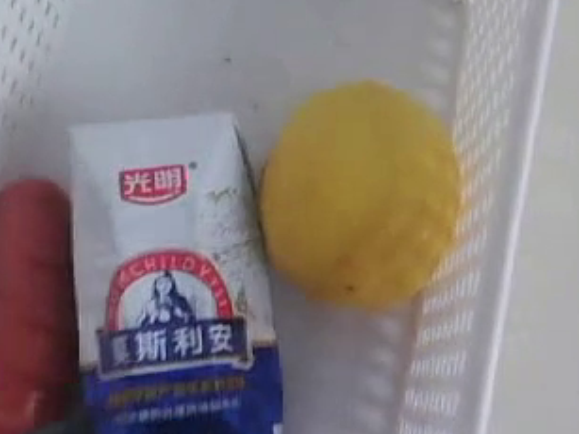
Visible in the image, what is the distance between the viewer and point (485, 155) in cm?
23.0

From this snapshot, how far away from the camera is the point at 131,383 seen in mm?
235

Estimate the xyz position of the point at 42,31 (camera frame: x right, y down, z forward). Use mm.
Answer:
(-74, -56, 290)

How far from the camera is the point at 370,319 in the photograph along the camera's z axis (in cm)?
27.9

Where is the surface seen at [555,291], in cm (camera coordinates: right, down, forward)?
(8.3, 2.3, 28.5)

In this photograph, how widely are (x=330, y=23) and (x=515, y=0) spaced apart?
0.079 metres

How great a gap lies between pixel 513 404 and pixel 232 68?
0.448 feet

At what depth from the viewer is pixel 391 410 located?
0.274 metres

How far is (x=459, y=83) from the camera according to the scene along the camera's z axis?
29.4cm

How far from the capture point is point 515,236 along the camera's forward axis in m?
0.199

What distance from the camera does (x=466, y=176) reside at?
250 millimetres

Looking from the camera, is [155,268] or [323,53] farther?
[323,53]

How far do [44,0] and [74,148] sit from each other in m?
0.061

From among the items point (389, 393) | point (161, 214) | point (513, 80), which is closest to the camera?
point (513, 80)

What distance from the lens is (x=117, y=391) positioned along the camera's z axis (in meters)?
0.236

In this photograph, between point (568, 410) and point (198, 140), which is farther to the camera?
point (568, 410)

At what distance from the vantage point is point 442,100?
0.295 m

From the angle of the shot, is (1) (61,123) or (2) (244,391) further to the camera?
(1) (61,123)

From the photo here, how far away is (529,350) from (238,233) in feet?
0.332

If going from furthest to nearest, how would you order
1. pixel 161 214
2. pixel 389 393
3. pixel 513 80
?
pixel 389 393
pixel 161 214
pixel 513 80

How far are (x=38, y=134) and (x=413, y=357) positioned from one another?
0.435 ft

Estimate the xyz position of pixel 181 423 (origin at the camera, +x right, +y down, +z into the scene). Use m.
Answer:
(-0.026, 0.051, 0.232)

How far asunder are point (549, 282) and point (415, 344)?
0.049m
